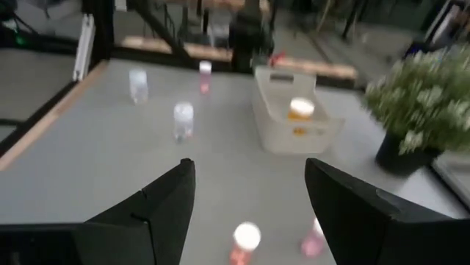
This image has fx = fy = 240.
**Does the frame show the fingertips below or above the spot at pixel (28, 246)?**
above

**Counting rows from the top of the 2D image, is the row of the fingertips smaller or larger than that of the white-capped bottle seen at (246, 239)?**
smaller

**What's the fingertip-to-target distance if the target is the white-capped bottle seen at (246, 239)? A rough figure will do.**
about 15 cm

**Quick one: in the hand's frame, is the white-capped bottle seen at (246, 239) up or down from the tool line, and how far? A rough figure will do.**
13 cm down

